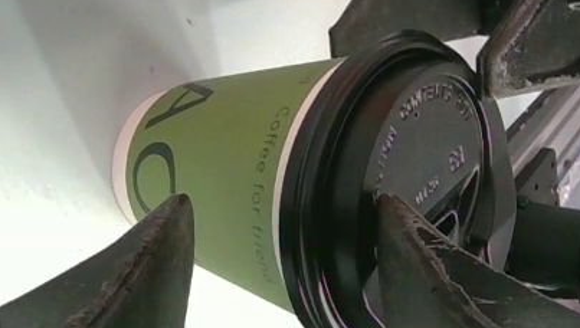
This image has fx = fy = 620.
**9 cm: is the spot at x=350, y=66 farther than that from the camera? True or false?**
True.

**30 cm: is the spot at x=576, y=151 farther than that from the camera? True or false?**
True.

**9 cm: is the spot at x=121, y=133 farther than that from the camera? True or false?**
True.

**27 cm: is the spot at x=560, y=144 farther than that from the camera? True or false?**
True.

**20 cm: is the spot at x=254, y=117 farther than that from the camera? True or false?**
False.

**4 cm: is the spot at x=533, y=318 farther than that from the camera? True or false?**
True.

